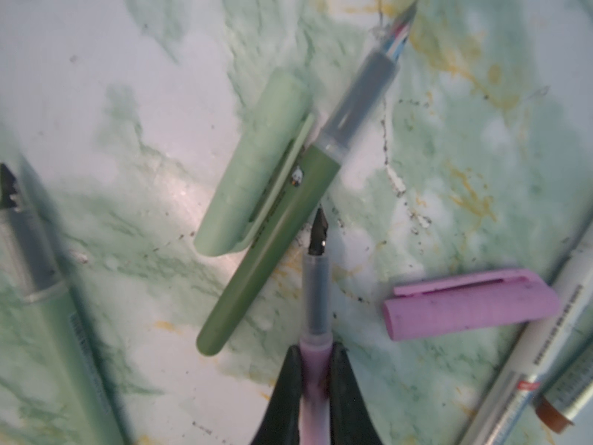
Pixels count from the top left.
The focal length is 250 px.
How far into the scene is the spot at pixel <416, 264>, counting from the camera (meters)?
~0.090 metres
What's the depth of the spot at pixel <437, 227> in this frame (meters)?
~0.086 metres
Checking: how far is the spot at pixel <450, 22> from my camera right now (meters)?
~0.071 metres
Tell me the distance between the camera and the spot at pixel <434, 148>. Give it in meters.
~0.080 metres
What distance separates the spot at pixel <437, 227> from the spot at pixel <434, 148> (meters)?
~0.026 metres
